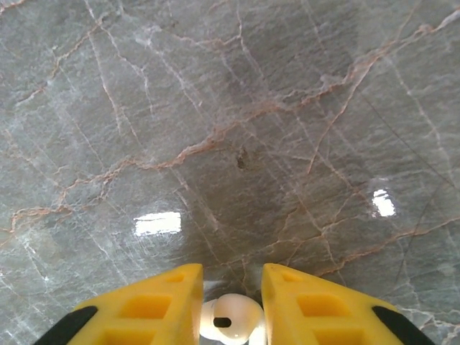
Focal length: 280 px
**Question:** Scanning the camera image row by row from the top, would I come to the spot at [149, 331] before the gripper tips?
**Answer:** No.

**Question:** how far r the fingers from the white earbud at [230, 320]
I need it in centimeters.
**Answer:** Around 1.4 cm, I'd say.

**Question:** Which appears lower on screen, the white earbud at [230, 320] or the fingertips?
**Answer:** In the camera image, the white earbud at [230, 320] appears lower than the fingertips.

